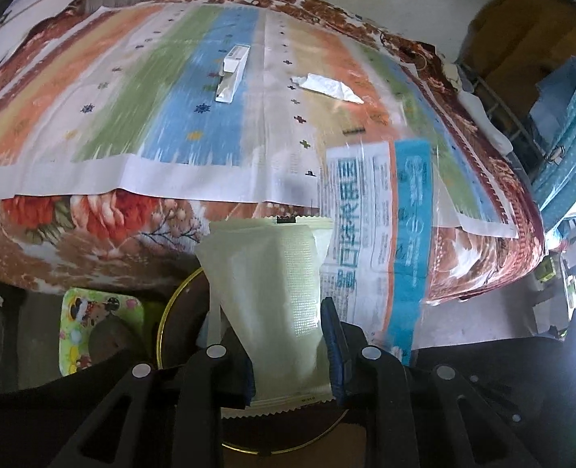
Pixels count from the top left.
**Question:** Which of these is closer to the viewer: the surface at (284, 259) or the surface at (130, 187)?
**Answer:** surface at (284, 259)

**Question:** How far back from the lens is the surface at (145, 207), in inches? Number only.
**Answer:** 9

**Question:** How far is the surface at (278, 328) from where the picture was taken, in inches? Number only.
**Answer:** 3

**Question:** Quick one: depth of the surface at (381, 363), in inches? Number only.
**Answer:** 3

**Question:** How much distance separates the camera from the surface at (411, 271), in inches? Number only.
**Answer:** 5

**Question:** Measure the straight-line distance from the surface at (130, 187) to the surface at (284, 259). I need it in inches. Number only.
**Answer:** 8

